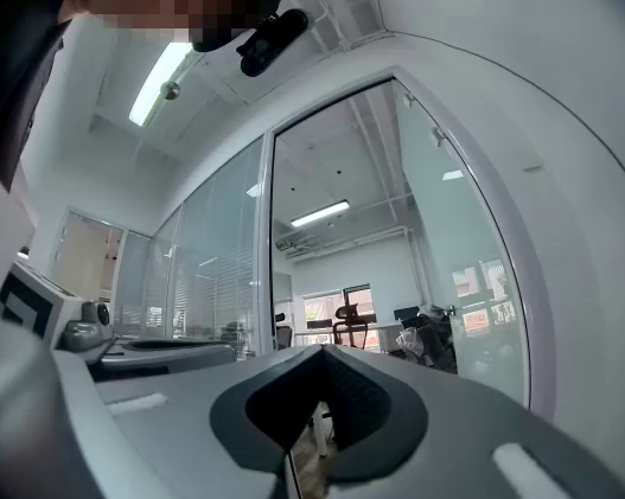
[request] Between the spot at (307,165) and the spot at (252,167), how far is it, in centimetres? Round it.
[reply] 225 centimetres
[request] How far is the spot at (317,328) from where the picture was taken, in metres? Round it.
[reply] It's about 4.79 metres away.
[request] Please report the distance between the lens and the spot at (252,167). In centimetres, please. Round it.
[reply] Somewhere near 116 centimetres.
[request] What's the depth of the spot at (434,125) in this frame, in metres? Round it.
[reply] That's 0.61 metres.
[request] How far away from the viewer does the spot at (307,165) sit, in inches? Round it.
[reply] I'd say 124 inches.
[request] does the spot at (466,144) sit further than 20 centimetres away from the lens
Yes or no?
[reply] Yes.
